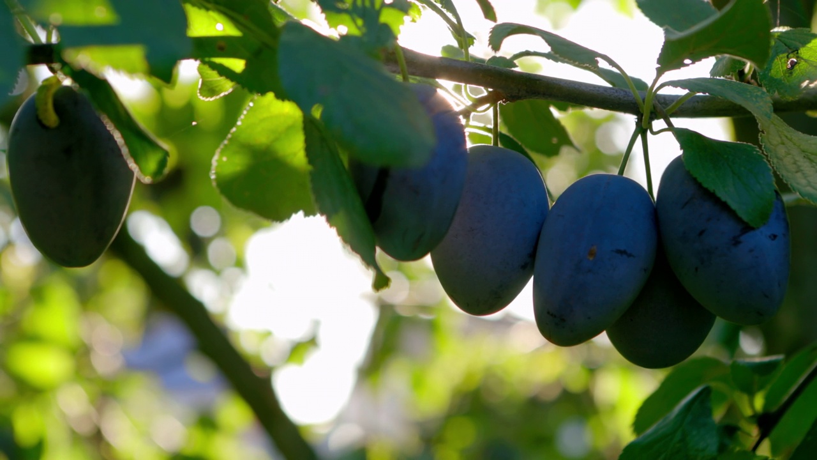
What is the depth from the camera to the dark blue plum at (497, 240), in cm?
45.3
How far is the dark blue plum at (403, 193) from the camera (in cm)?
42.2
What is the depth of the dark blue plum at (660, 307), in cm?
46.4
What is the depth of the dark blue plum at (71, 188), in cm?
45.7
